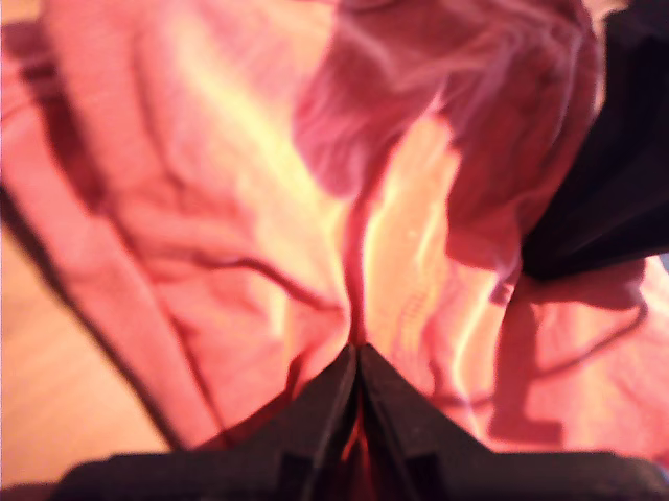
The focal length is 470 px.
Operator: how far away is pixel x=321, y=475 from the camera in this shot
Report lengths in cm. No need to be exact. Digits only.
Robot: 8
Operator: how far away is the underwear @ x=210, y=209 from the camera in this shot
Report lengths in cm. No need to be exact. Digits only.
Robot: 12
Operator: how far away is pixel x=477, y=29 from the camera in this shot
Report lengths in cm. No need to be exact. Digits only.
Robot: 18
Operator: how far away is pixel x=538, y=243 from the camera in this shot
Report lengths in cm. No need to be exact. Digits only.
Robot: 16
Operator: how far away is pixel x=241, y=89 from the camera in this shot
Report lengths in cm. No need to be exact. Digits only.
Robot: 13
